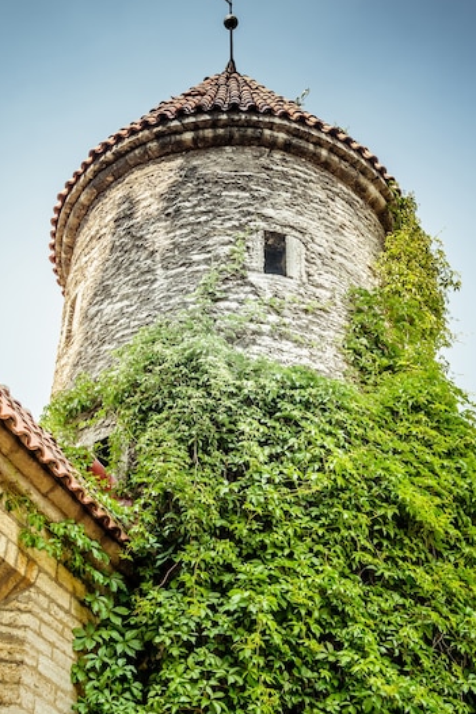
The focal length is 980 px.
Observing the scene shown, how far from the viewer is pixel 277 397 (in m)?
8.72

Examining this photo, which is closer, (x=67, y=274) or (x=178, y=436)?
(x=178, y=436)

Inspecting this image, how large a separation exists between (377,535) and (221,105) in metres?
5.71

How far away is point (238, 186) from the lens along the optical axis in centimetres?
1085

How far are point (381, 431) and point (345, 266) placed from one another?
2.67 metres

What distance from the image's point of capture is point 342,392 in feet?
29.0

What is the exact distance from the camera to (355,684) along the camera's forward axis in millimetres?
6777

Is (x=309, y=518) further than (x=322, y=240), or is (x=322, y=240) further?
(x=322, y=240)

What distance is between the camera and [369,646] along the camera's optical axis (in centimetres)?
694

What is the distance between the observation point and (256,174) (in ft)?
36.1

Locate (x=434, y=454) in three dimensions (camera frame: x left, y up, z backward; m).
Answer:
(-1.74, -0.86, -8.69)

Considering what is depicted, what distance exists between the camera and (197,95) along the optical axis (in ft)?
40.7

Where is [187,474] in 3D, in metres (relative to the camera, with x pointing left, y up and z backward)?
(0.41, -0.95, -7.90)

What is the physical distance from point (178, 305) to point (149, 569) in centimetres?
313

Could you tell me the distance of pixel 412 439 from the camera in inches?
342

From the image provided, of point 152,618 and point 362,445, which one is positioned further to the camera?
point 362,445

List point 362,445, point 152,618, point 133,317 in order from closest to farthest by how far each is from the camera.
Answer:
point 152,618 → point 362,445 → point 133,317

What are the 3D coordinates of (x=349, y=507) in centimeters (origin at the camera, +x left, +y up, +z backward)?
(-89, -121, -787)

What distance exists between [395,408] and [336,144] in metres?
3.95

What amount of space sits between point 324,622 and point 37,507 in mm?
2236

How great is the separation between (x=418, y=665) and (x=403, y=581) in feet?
2.27

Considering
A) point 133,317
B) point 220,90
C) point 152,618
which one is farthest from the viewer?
point 220,90

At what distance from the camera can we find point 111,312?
34.1 feet
